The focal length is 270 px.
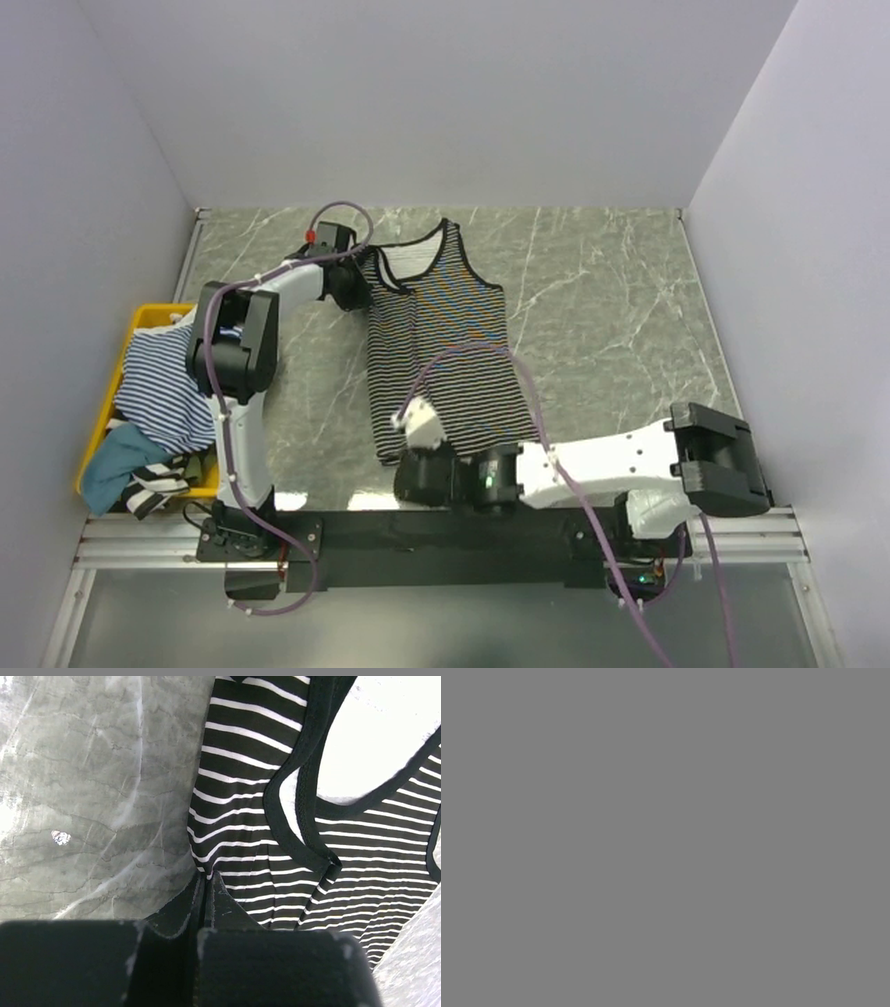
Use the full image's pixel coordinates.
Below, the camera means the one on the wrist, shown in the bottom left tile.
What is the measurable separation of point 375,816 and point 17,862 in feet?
0.70

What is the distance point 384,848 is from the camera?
21.3 cm

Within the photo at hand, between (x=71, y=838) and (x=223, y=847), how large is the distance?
73mm

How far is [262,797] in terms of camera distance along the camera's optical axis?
14.4cm

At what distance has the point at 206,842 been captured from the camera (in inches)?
5.33

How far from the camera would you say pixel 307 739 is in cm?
13.5

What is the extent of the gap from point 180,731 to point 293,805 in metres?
0.08

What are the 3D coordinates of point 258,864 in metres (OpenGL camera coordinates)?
(0.023, -0.013, -0.162)

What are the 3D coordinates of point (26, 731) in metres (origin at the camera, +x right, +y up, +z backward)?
(-0.067, 0.039, -0.093)

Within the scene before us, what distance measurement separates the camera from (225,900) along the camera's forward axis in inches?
3.88

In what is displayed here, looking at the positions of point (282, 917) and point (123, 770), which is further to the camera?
point (282, 917)

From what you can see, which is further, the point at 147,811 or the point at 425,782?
the point at 425,782

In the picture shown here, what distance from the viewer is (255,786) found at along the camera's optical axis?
0.454 ft

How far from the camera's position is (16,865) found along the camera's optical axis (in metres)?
0.11

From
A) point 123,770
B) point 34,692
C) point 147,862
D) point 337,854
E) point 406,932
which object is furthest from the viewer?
point 406,932

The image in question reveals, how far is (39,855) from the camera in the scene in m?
0.11

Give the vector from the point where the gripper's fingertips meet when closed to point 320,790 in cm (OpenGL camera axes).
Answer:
(6.6, 4.9, -1.2)

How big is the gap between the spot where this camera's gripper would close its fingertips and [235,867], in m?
0.02

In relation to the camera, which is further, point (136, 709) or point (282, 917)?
point (282, 917)

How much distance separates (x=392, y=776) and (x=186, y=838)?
0.15 m

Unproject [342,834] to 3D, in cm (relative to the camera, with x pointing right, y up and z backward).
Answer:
(8.5, 0.6, -18.6)

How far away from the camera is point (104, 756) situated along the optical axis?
10.7 centimetres

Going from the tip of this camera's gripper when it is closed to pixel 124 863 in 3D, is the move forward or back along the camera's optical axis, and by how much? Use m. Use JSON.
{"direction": "back", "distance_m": 0.019}

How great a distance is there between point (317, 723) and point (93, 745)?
0.10m

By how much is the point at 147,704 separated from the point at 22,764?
0.05 metres

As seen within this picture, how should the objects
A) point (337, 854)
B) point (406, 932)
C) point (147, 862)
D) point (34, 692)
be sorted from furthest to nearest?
1. point (406, 932)
2. point (337, 854)
3. point (147, 862)
4. point (34, 692)

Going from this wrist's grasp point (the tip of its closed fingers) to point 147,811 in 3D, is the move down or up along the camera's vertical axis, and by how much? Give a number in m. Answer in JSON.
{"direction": "up", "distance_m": 0.032}
